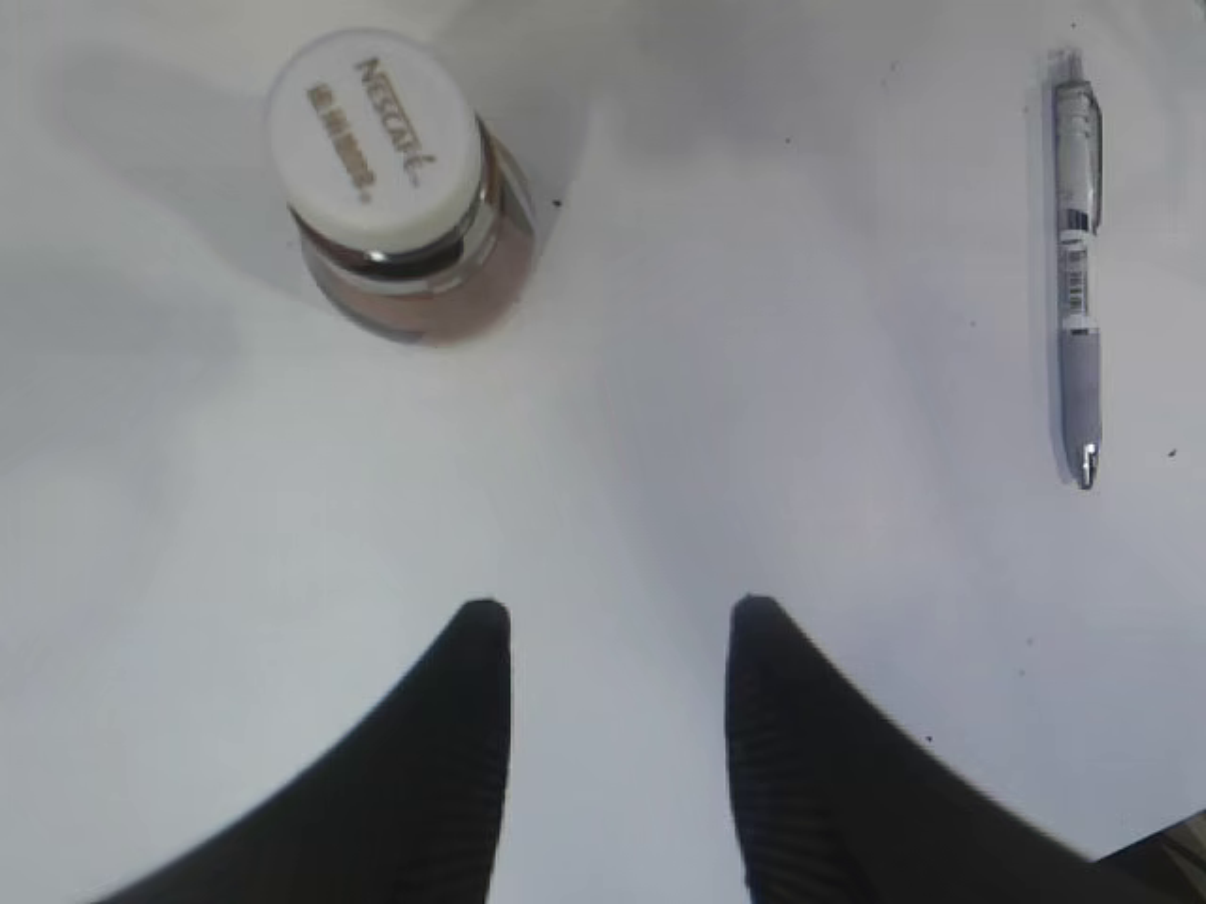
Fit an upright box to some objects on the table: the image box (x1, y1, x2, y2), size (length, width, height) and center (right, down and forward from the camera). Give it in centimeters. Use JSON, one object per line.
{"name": "glass coffee jar", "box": [266, 30, 535, 345], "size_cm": [4.3, 4.2, 16.5], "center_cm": [-4.0, -4.8, 22.0]}

